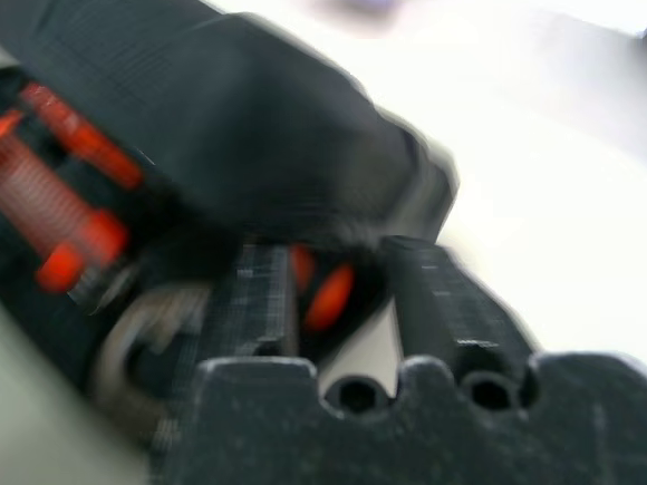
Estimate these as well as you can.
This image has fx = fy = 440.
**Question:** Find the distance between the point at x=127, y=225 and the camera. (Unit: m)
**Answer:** 0.146 m

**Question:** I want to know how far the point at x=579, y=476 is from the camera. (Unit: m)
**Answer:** 0.049 m

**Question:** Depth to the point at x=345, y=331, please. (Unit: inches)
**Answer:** 5.4 in

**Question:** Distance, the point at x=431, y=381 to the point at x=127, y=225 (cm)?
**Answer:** 12.0 cm

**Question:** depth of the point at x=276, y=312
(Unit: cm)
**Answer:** 7.3 cm

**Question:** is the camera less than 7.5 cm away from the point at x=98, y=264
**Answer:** No

